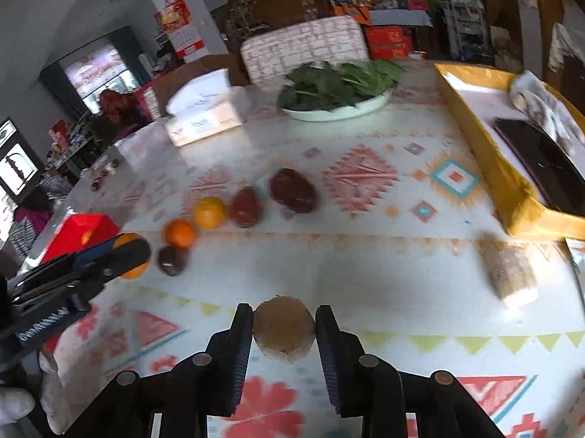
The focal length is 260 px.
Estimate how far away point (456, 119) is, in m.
0.225
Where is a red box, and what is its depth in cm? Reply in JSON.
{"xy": [376, 39], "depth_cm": 135.6}
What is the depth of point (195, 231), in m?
0.232
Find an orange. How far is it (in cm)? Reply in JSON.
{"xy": [210, 211], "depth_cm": 22.1}
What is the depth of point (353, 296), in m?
0.155
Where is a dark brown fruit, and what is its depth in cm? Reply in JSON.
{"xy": [291, 190], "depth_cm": 19.8}
